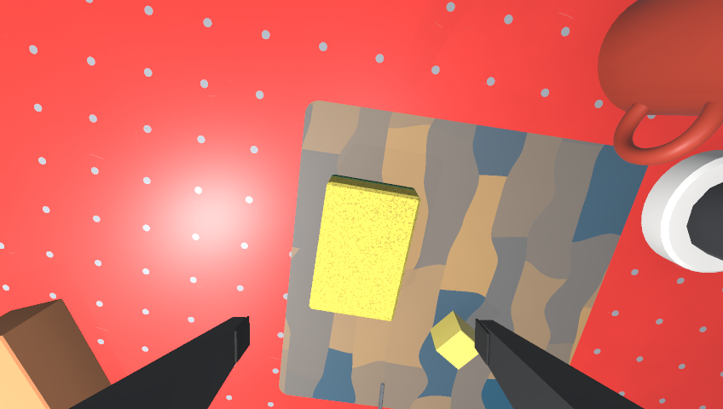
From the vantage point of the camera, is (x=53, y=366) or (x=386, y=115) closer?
(x=386, y=115)

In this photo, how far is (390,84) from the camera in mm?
232

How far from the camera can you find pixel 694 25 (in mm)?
159

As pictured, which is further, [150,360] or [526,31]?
[150,360]

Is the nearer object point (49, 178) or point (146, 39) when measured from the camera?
point (146, 39)

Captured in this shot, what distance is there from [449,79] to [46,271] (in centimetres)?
35.9

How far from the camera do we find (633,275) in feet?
0.886

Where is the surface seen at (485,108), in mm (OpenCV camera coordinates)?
(88, -68, 235)

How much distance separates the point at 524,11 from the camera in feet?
0.715

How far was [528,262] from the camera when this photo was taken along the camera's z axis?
0.267 m

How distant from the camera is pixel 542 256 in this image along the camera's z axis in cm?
26.6

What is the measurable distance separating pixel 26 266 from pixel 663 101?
0.476 metres

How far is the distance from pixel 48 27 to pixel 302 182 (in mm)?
199

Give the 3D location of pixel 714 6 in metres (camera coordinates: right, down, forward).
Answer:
(0.161, -0.090, 0.151)

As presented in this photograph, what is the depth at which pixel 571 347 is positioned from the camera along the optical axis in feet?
0.950

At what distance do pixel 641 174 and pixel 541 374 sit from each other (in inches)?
8.98

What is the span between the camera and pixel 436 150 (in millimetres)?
244
